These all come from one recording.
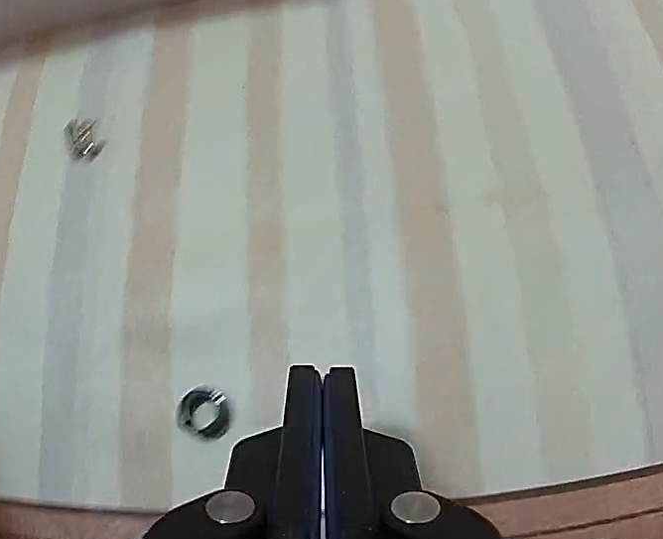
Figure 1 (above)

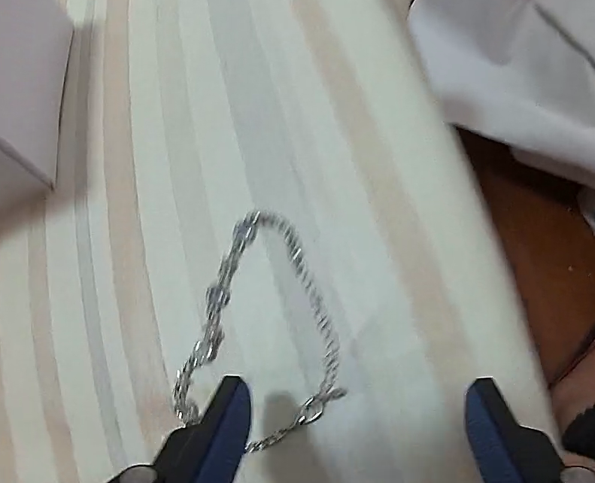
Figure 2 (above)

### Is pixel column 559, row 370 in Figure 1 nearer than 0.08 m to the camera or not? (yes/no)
No

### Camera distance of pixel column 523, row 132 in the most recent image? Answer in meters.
Maybe 0.497 m.

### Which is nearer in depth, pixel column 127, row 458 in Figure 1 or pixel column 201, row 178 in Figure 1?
pixel column 127, row 458 in Figure 1

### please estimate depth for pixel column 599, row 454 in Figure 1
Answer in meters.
0.143 m.

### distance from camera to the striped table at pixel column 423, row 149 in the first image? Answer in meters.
Looks like 0.181 m.

